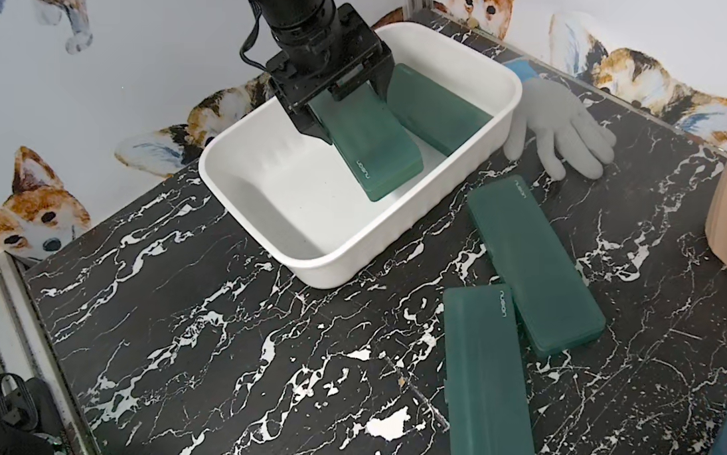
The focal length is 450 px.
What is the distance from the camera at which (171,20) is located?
2.083 feet

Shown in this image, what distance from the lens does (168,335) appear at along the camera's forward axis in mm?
514

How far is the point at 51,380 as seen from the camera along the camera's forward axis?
51.4 cm

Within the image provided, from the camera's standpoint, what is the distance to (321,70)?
0.419 m

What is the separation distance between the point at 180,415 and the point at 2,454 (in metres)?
0.130

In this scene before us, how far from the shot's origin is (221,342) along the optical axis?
494mm

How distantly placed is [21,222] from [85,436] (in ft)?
1.024

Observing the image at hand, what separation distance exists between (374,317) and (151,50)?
44.1 centimetres

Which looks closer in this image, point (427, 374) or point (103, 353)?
point (427, 374)

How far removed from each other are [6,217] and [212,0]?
36.9cm

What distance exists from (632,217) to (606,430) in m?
0.230

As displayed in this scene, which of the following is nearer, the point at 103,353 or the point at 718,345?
the point at 718,345

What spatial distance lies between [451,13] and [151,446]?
756mm

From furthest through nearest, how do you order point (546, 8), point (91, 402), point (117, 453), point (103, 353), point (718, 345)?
point (546, 8)
point (103, 353)
point (91, 402)
point (117, 453)
point (718, 345)

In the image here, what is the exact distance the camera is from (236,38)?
2.280ft

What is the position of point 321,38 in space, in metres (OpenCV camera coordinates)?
(-0.031, -0.142, 0.391)

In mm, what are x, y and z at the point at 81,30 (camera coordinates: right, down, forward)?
(-317, -205, 584)

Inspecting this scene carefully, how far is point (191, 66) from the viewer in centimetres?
67.7

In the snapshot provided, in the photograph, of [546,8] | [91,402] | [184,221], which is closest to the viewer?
[91,402]

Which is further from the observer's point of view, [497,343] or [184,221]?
[184,221]

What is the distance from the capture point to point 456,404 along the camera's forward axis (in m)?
0.371

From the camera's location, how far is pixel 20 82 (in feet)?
1.888

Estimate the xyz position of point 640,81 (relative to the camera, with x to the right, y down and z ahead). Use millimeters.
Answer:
(374, -182, 576)
